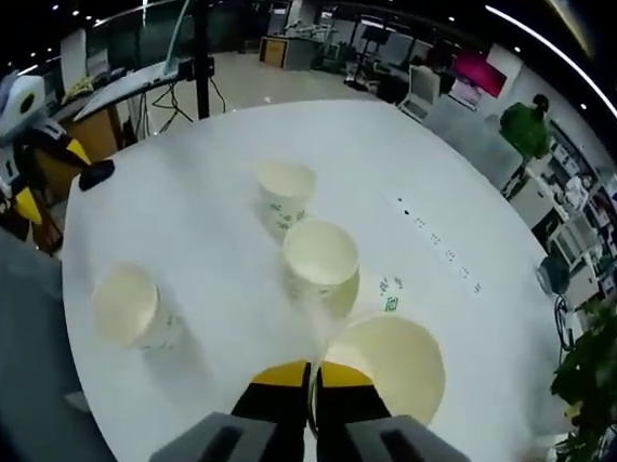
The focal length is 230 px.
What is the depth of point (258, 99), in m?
2.230
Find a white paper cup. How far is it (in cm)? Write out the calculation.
Position in the image: (320, 253)
Edge pixels: (313, 218), (328, 295)
Size in pixels = √((328 − 313)² + (295 − 218)²) = 78 px
Actual size ≈ 7.8 cm
Distance from the camera = focal length × actual size / size in pixels = 230 × 7.8 / 78 = 23.0 cm
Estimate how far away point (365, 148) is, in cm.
51.6
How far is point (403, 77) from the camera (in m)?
2.676
